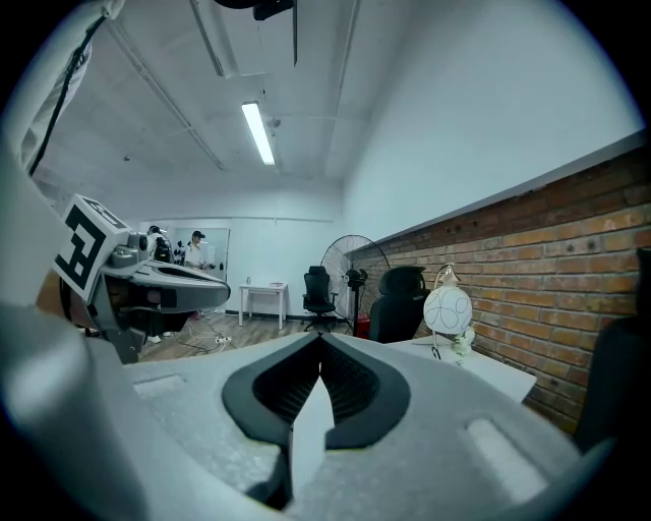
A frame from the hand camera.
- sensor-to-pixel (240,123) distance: 191 cm
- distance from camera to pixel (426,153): 77 cm
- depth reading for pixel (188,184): 306 cm
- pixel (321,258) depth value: 320 cm
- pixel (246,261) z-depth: 309 cm
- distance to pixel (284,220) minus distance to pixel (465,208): 261 cm
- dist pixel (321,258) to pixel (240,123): 292 cm
